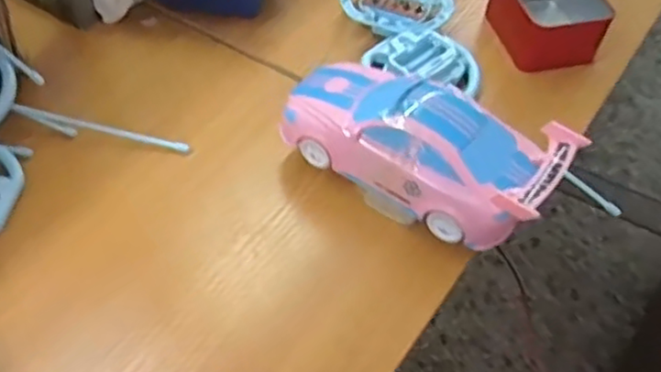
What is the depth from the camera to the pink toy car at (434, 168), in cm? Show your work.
Edges: (283, 108), (547, 197)
Physical span across the line of sight ≈ 20.2 cm
Span in the image = sqrt((547 - 283)^2 + (197 - 108)^2) = 279 px
Focal length ≈ 640 px
Depth = focal length * physical span / span in the image = 640 * 20.2 / 279 = 46.3 cm
